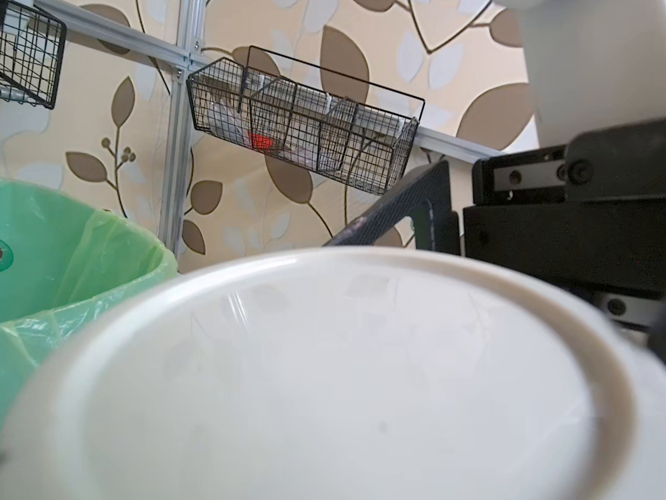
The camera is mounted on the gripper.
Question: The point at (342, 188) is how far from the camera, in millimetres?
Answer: 747 millimetres.

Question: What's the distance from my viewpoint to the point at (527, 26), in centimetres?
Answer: Roughly 14.3 centimetres.

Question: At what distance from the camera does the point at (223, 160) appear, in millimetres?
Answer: I'd say 829 millimetres.

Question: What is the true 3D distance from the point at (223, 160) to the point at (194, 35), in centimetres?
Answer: About 23.1 centimetres, straight-line.

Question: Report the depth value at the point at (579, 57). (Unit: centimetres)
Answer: Around 13.3 centimetres.

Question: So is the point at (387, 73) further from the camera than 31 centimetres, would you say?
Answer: yes

